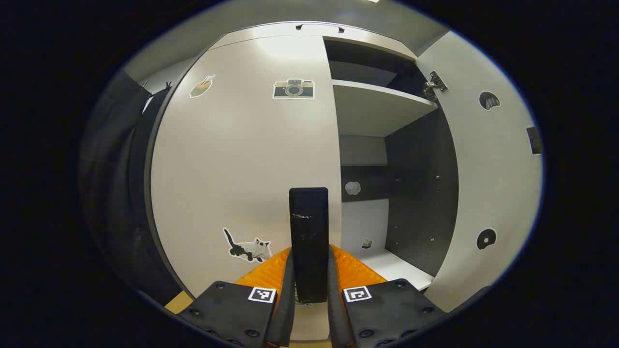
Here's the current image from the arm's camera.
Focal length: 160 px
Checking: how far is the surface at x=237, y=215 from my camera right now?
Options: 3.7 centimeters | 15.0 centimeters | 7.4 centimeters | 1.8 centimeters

15.0 centimeters

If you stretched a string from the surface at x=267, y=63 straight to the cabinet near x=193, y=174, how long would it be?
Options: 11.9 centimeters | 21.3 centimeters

21.3 centimeters

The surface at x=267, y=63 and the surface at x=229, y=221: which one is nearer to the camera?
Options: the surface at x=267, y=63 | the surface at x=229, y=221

the surface at x=229, y=221

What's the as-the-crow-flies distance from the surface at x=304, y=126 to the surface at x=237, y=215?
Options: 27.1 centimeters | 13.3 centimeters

13.3 centimeters

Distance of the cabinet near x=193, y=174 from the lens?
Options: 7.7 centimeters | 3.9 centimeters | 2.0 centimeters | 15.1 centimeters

15.1 centimeters

